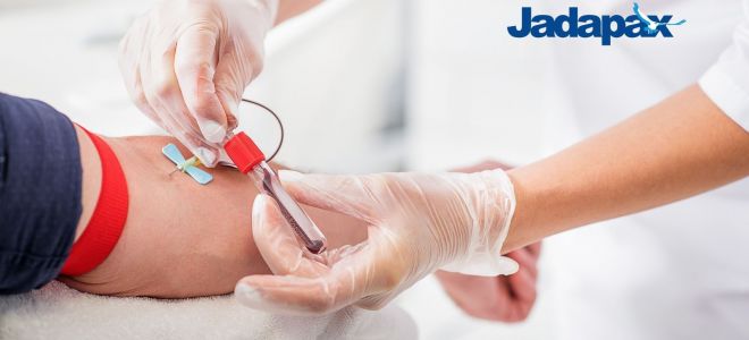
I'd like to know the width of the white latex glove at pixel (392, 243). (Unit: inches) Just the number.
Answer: 3.4
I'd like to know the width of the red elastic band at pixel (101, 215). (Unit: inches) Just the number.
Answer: 0.8
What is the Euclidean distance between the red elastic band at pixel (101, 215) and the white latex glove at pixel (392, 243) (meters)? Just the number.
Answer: 0.193
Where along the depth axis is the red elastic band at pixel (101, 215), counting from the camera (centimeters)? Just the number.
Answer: 67.7
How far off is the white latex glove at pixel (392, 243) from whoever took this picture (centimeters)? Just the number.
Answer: 73.2
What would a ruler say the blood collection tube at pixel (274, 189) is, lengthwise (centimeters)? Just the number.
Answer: 10.1
